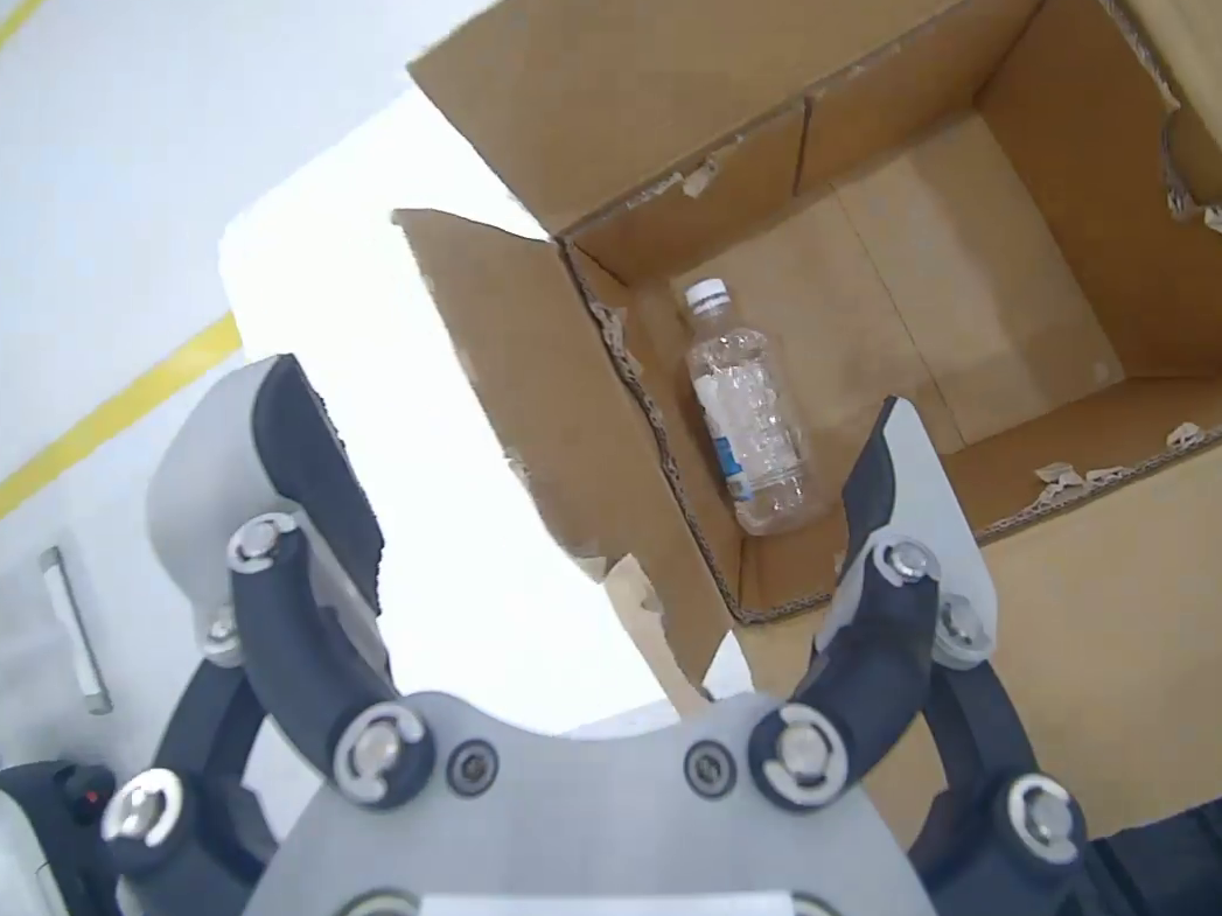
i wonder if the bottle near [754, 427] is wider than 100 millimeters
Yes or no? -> no
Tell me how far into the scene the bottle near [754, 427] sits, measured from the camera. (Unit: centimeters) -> 38.5 centimeters
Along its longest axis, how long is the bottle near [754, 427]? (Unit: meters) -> 0.183 meters
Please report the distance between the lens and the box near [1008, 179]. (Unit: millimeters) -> 391 millimeters
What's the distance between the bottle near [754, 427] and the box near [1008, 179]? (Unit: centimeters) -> 26.1 centimeters
